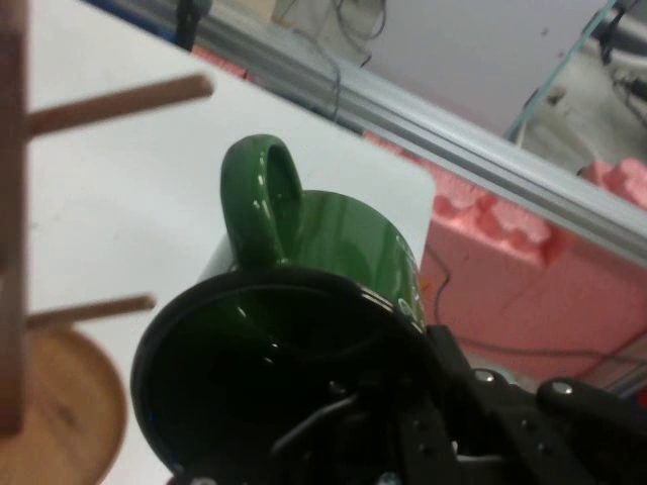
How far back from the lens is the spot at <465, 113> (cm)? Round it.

110

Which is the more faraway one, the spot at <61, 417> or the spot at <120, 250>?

spot at <120, 250>

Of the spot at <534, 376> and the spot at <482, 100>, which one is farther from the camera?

spot at <534, 376>

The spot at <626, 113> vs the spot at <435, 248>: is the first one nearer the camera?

no

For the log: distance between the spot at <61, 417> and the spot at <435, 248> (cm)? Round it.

82

